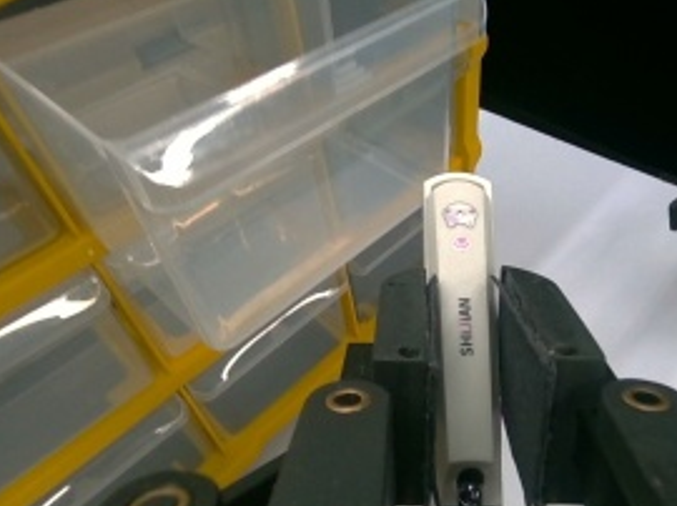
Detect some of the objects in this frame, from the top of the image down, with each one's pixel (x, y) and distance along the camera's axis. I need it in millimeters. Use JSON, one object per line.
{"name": "clear plastic drawer", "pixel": [402, 249], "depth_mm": 411}
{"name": "clear plastic drawer", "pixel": [251, 376], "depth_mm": 343}

